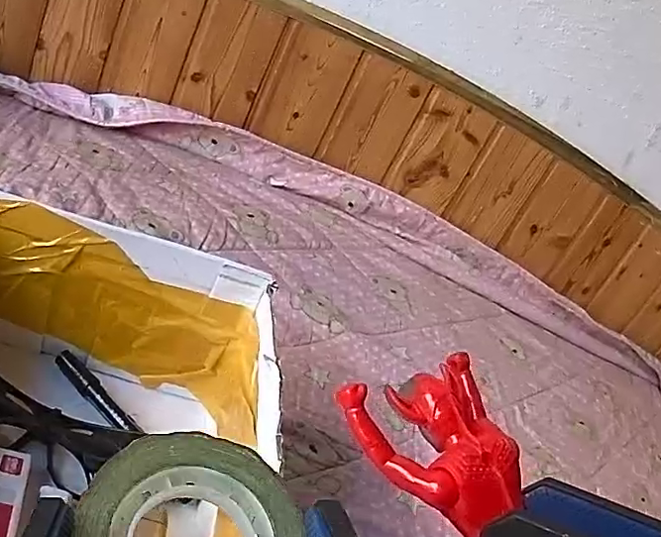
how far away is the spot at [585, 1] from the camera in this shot 64.9 centimeters
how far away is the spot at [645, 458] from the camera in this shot 71.5 centimeters
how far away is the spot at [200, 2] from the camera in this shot 64.2 centimeters
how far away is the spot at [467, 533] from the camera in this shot 13.3 centimeters
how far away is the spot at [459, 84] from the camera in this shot 70.5 centimeters
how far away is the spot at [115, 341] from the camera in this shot 38.9 centimeters
